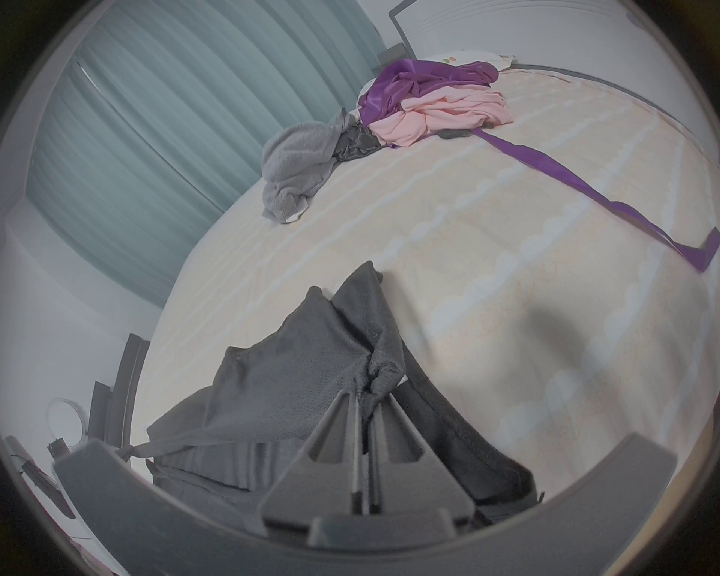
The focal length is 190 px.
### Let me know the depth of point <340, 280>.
about 18.2 cm

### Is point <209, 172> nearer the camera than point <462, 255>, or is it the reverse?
point <462, 255>

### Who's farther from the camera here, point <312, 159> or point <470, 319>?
point <312, 159>

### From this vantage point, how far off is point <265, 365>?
about 16.1 cm

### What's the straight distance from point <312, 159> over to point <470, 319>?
about 37.4 cm

